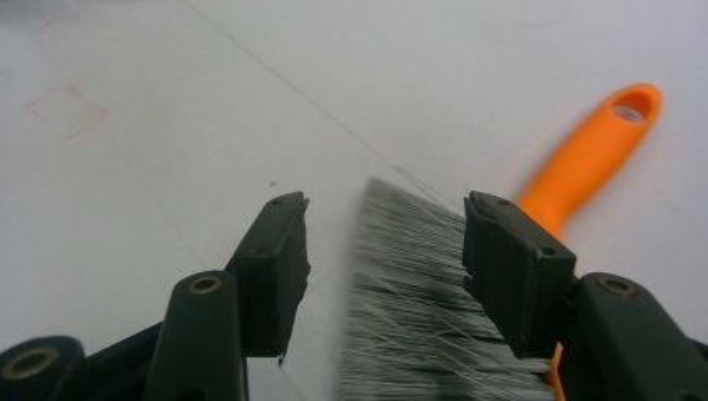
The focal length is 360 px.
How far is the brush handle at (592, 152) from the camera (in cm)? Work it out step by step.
Actual size: about 2.4 cm
Edge pixels: (571, 135), (614, 169)
Size in the image = sqrt((614 - 571)^2 + (169 - 135)^2) = 55 px
Distance = focal length * actual size / size in the image = 360 * 2.4 / 55 = 15.7 cm
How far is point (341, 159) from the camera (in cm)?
17.5
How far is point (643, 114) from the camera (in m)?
0.18
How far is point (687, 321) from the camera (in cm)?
13.1
